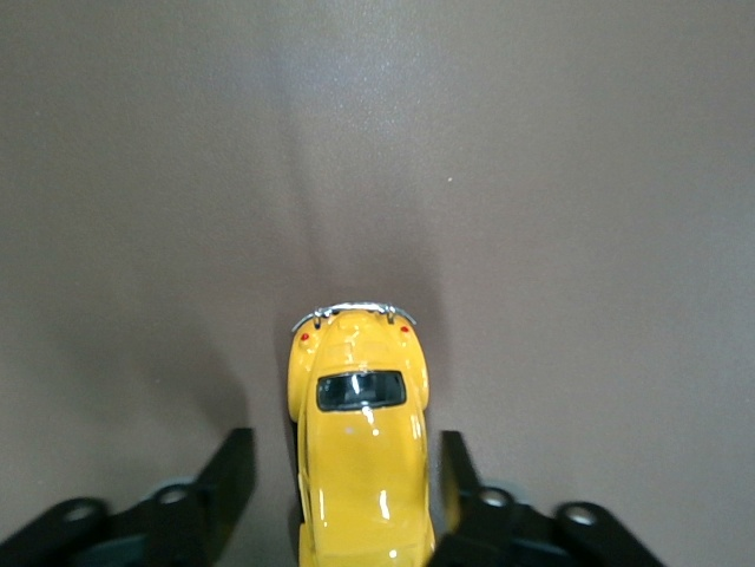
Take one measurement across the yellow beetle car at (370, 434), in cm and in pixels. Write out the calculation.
Real size ≈ 3.9 cm
Edge pixels: (297, 437), (424, 433)
Size in pixels = √((424 - 297)² + (437 - 433)²) = 127 px
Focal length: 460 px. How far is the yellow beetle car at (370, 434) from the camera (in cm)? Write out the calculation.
Depth = focal length · real size / size in pixels = 460 · 3.9 / 127 = 14.1 cm
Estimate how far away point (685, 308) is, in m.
0.177
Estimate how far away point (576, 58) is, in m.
0.164
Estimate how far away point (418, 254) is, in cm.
16.2
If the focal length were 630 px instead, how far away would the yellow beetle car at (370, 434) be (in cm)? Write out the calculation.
Depth = focal length · real size / size in pixels = 630 · 3.9 / 127 = 19.3 cm
